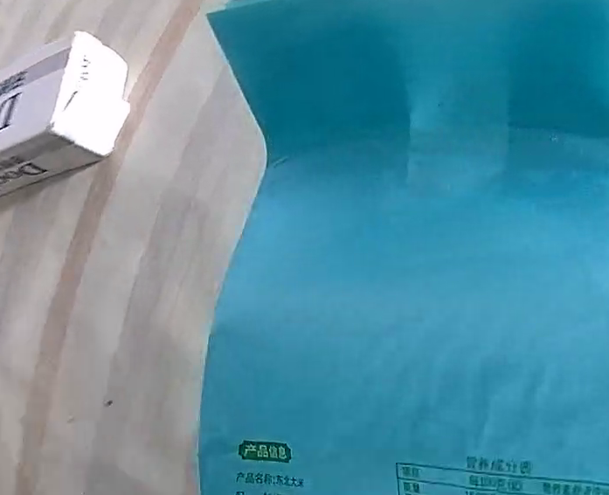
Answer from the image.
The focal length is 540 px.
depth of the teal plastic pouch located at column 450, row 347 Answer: Estimated at 8 centimetres.
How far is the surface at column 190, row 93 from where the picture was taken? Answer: The camera is 21 centimetres from the surface at column 190, row 93.
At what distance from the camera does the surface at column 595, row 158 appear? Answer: About 9 centimetres.
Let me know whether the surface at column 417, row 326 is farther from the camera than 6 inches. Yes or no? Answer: no
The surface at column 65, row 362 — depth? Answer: That's 20 centimetres.
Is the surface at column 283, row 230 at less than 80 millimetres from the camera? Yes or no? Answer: no
